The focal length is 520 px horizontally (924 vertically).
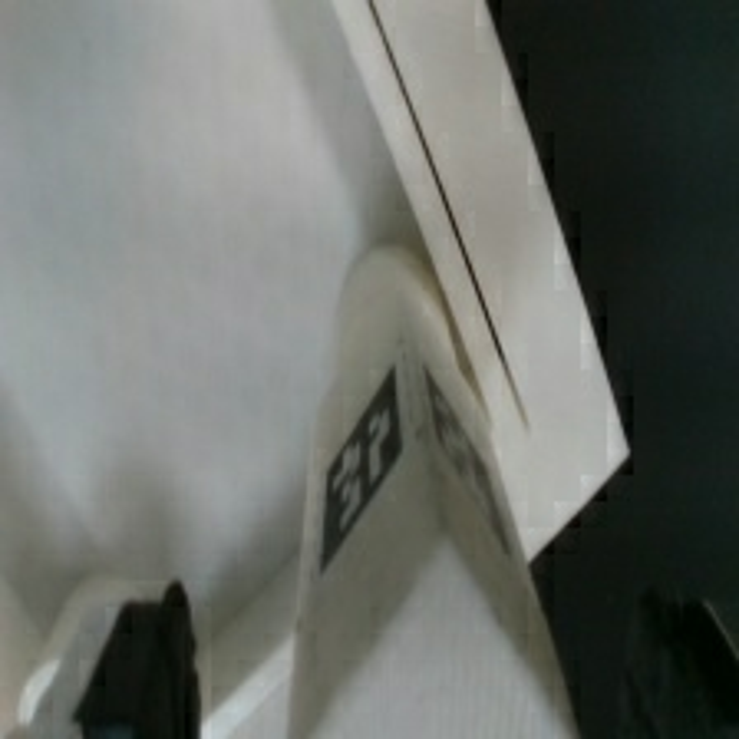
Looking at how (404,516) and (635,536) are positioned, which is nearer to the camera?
(404,516)

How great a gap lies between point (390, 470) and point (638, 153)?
113mm

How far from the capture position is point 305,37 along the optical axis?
14.6 cm

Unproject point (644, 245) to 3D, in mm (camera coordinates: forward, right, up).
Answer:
(163, 84, 21)

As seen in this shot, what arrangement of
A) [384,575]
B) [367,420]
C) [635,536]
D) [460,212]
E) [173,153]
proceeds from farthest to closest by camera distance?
[635,536]
[173,153]
[460,212]
[367,420]
[384,575]

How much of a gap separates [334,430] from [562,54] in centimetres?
9.2

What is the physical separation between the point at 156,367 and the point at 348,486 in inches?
3.66

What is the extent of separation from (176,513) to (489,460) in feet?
0.37

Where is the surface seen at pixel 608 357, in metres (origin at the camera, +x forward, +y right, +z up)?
(0.171, 0.076, 0.001)

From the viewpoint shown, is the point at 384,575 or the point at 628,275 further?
the point at 628,275

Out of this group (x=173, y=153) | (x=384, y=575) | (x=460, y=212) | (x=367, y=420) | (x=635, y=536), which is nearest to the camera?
(x=384, y=575)

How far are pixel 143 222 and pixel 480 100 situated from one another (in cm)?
10.0

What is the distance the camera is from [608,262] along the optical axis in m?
0.16

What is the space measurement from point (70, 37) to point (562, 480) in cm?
15.3

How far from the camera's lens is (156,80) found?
14.7 centimetres

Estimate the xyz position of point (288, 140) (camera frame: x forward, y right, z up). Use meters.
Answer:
(0.152, -0.025, 0.037)

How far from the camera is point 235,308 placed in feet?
0.53

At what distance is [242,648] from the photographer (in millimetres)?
172

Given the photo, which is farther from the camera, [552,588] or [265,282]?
[552,588]

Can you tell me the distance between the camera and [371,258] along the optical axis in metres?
0.15

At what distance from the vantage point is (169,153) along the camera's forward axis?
0.498ft

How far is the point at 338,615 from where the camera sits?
8.1cm

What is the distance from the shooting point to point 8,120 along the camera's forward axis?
14.8cm
